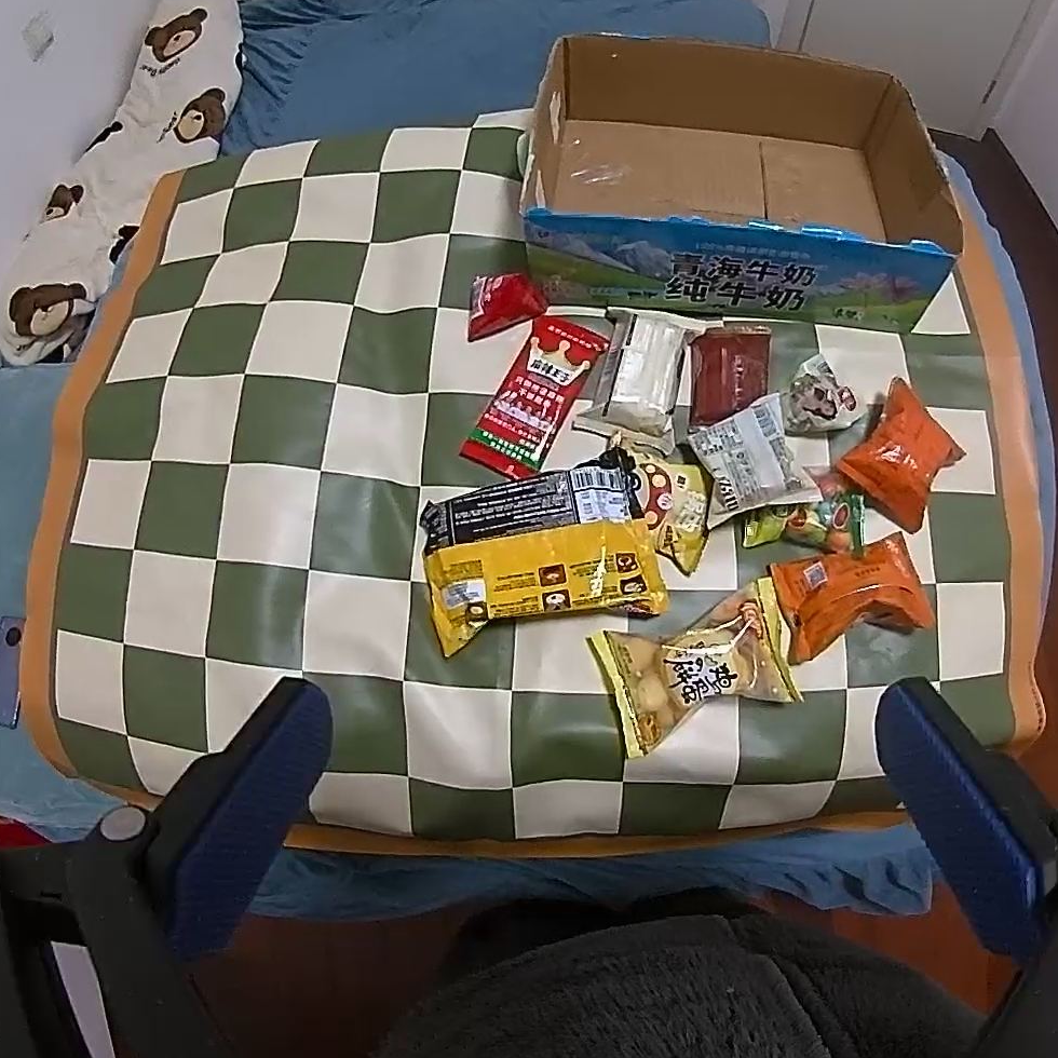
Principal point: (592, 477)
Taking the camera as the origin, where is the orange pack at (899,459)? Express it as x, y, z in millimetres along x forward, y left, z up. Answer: [382, -184, 14]
